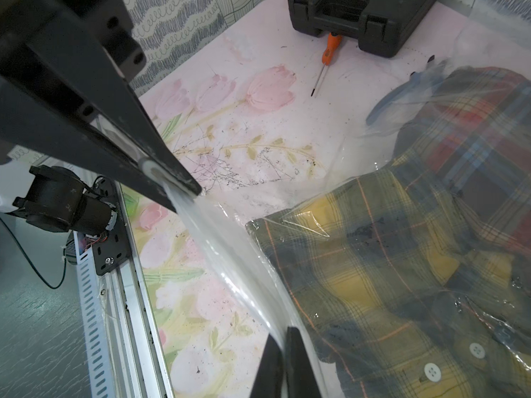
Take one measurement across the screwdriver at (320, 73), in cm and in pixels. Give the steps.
Physical span ~ 12.3 cm
Opposite edges: (311, 96), (336, 34)
Apparent span = sqrt((336 - 311)**2 + (96 - 34)**2) = 67 px
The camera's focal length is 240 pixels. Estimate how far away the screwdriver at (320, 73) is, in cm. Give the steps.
Depth = focal length * physical span / apparent span = 240 * 12.3 / 67 = 44.1 cm
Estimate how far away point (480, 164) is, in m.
0.270
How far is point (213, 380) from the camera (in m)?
0.329
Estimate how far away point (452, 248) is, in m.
0.277
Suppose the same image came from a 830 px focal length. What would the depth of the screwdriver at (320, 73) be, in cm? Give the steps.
Depth = focal length * physical span / apparent span = 830 * 12.3 / 67 = 152.4 cm
